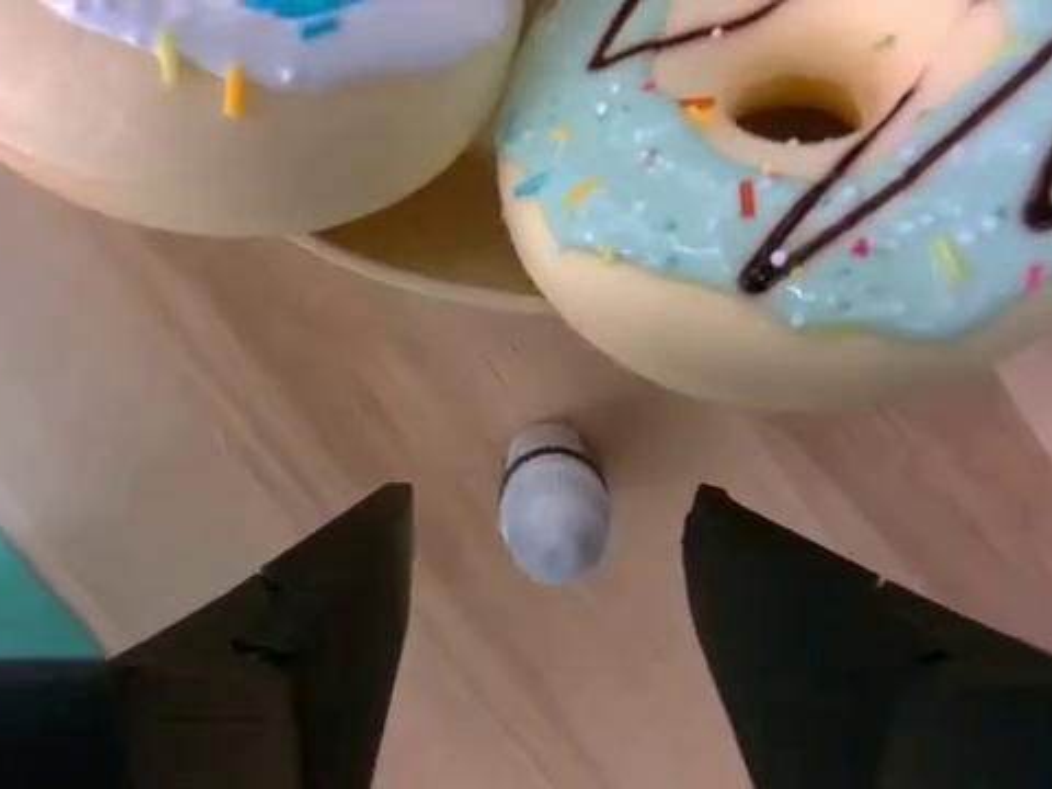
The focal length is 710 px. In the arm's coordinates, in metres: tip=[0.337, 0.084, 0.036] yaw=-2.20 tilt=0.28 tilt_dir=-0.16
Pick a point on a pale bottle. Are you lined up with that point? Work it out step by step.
Pale bottle: at (553, 498)
Going straight down, the gripper lands at: (562, 523)
Offset right in the image ≈ -0.002 m
Offset up in the image ≈ 0.005 m
Image right, in the arm's axes = (cos(yaw), sin(yaw)) = (cos(-2.20), sin(-2.20)) = (-0.589, -0.808)
Image up, in the arm's axes = (-sin(yaw), cos(yaw)) = (0.808, -0.589)
Move = offset right × image right + offset up × image up = -0.002 × (-0.589, -0.808) + 0.005 × (0.808, -0.589) = (0.005, -0.001) m
Target = tip + move = (0.337, 0.084) + (0.005, -0.001) = (0.342, 0.083) m
Distance to move = √(0.005² + (-0.001)²) = 0.005 m
Lined up (within 0.02 m)? 0.005 < 0.02, so yes
